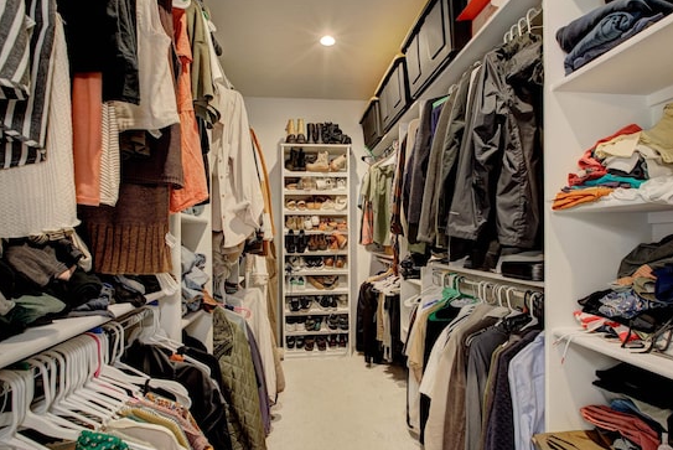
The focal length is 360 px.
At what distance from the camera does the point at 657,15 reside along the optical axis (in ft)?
2.76

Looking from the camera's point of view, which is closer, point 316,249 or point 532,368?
point 532,368

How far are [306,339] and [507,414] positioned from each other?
2.62 meters

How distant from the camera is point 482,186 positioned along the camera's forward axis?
1192 millimetres

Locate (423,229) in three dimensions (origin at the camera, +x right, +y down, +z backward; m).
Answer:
(0.37, 0.02, -1.56)

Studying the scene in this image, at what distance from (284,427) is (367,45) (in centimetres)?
259

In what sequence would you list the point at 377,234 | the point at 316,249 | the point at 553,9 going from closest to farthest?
the point at 553,9 → the point at 377,234 → the point at 316,249

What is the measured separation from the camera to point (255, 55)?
276 centimetres

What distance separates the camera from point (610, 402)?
42.1 inches

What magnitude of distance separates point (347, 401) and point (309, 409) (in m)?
0.28

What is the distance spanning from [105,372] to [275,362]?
1.52 metres

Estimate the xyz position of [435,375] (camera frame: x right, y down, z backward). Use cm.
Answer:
(41, 62, -147)

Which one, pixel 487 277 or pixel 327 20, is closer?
pixel 487 277

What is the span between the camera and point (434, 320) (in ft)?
5.52

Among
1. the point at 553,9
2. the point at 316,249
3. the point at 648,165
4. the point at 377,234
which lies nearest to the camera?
the point at 648,165

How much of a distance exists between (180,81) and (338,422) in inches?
79.3

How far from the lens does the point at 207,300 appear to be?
1.65 m

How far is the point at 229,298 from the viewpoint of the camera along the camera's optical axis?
2161mm

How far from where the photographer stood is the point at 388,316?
276cm

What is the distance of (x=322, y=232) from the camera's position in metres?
3.48

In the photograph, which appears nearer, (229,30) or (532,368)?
(532,368)

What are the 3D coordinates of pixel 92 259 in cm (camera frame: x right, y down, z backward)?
(-65, 9, -95)

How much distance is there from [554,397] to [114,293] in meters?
1.30
